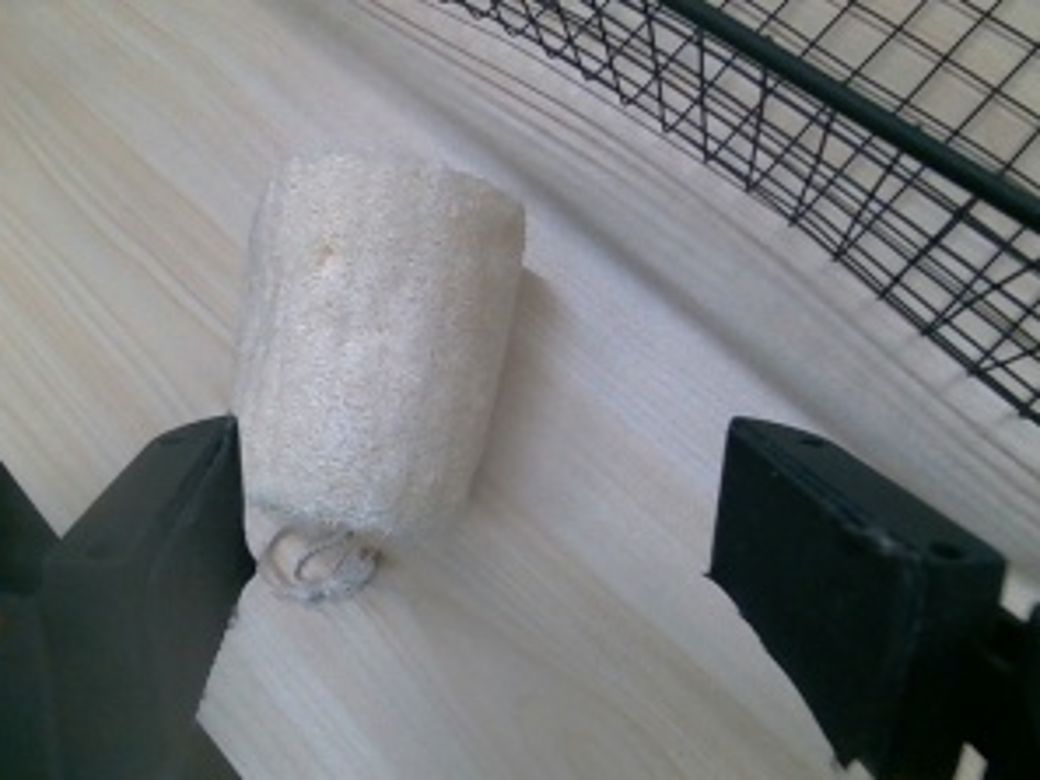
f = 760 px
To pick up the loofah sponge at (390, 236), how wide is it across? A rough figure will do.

6 centimetres

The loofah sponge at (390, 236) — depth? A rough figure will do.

16 centimetres

